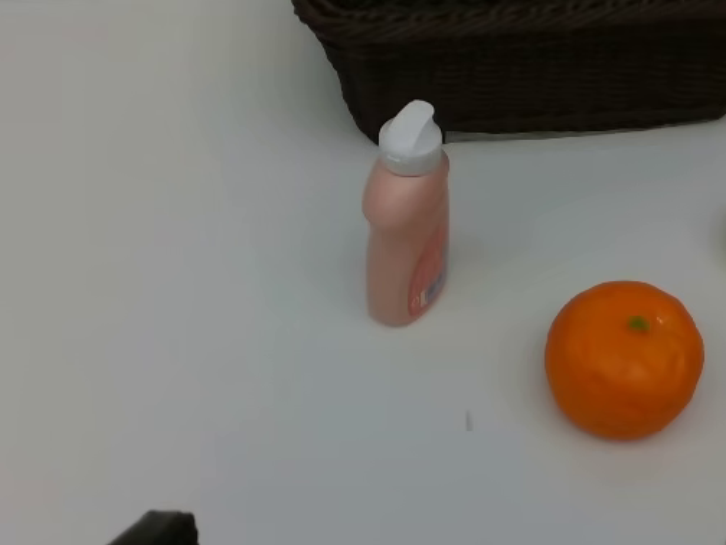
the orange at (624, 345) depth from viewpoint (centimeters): 38.6
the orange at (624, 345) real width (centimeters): 6.9
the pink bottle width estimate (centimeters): 4.1
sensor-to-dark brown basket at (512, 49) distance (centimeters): 47.4
